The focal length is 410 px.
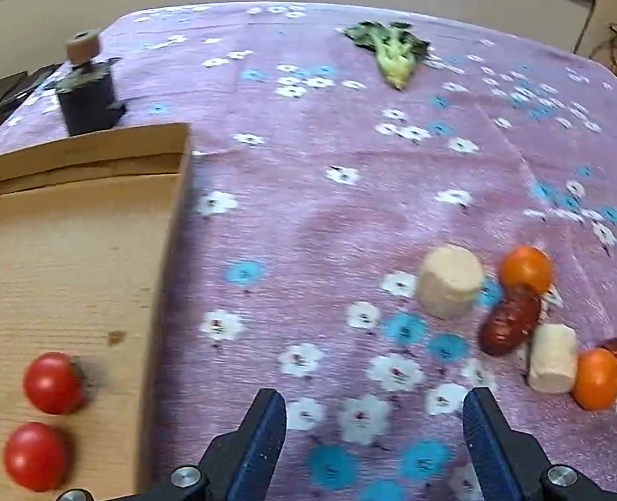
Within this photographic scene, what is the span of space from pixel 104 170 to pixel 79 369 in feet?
0.517

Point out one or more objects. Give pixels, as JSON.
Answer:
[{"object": "cardboard tray", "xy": [166, 283]}]

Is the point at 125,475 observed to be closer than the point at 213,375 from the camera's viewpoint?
Yes

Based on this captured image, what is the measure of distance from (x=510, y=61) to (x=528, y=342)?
18.92 inches

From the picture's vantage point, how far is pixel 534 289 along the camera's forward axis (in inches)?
7.91

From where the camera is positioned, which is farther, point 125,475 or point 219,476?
point 125,475

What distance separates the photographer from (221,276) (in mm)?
227

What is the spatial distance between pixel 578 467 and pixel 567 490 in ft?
0.464

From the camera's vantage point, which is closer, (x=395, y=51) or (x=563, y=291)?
(x=563, y=291)

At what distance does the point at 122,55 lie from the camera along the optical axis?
1.486 feet

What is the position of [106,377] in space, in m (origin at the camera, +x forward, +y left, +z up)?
(0.182, 0.105, -0.060)

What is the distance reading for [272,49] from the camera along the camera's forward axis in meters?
0.452

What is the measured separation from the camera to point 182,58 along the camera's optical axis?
43.5cm

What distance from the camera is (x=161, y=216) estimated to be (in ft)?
0.846

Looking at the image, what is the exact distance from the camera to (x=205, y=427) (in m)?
0.170

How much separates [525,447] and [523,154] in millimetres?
321

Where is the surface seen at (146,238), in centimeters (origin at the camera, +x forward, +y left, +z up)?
(24.5, 10.3, 0.9)

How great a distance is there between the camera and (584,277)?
233 millimetres
